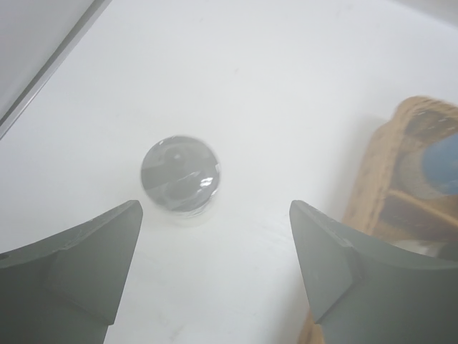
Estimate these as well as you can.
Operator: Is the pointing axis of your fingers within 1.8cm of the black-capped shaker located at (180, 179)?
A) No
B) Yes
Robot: A)
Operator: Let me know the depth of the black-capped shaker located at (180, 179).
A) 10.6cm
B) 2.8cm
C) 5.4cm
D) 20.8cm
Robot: D)
